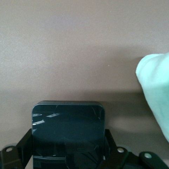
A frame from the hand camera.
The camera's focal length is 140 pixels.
Q: Is pixel x=165, y=105 in front of pixel x=108, y=136, as seen from the camera?
[a] No
[b] Yes
A: b
Q: Need depth of the phone seen at x=68, y=132 from the camera.
[a] 8.4 inches
[b] 5.1 inches
A: b
Q: camera to pixel x=90, y=143 longer than camera to pixel x=32, y=23?
[a] No
[b] Yes
A: a
Q: Checking: how far is pixel x=104, y=46 from my camera right now?
[a] 2.0 inches
[b] 1.1 inches
[c] 3.5 inches
[d] 6.3 inches
A: d
Q: Compute the depth of pixel x=139, y=145 in camera coordinates.
[a] 6.6 inches
[b] 13.0 inches
A: a
Q: what is distance of pixel x=94, y=111 to the camera
[a] 5.1 inches
[b] 2.5 inches
[c] 0.6 inches
[d] 1.2 inches
A: a
